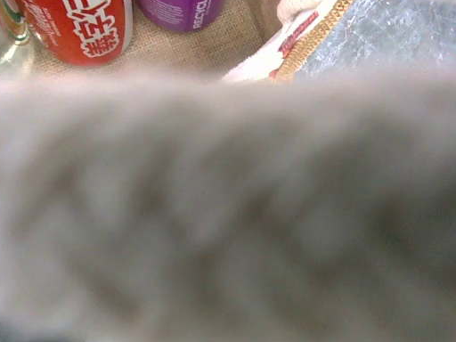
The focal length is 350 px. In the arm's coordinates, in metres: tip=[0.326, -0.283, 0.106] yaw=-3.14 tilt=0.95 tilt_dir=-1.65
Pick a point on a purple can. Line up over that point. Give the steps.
Purple can: pixel (179, 12)
Spot straight below the gripper: (186, 244)
Error right in the image ≈ -0.007 m
Error up in the image ≈ 0.143 m
Image right, in the arm's axes = (cos(yaw), sin(yaw)) = (cos(-3.14), sin(-3.14)) = (-1.000, -0.002)
Image up, in the arm's axes = (-sin(yaw), cos(yaw)) = (0.002, -1.000)
Move = error right · image right + error up · image up = -0.007 · (-1.000, -0.002) + 0.143 · (0.002, -1.000) = (0.007, -0.143) m
Goal = tip + move = (0.326, -0.283) + (0.007, -0.143) = (0.333, -0.426) m
Length of the move = √(0.007² + (-0.143)²) = 0.143 m
Lined up already (within 0.02 m)? 0.143 ≥ 0.02, so no
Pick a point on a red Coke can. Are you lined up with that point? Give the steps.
Red Coke can: pixel (86, 29)
Spot straight below the gripper: (186, 244)
Error right in the image ≈ -0.057 m
Error up in the image ≈ 0.116 m
Image right, in the arm's axes = (cos(yaw), sin(yaw)) = (cos(-3.14), sin(-3.14)) = (-1.000, -0.002)
Image up, in the arm's axes = (-sin(yaw), cos(yaw)) = (0.002, -1.000)
Move = error right · image right + error up · image up = -0.057 · (-1.000, -0.002) + 0.116 · (0.002, -1.000) = (0.057, -0.116) m
Goal = tip + move = (0.326, -0.283) + (0.057, -0.116) = (0.383, -0.399) m
Length of the move = √(0.057² + (-0.116)²) = 0.129 m
Lined up (within 0.02 m)? 0.129 ≥ 0.02, so no
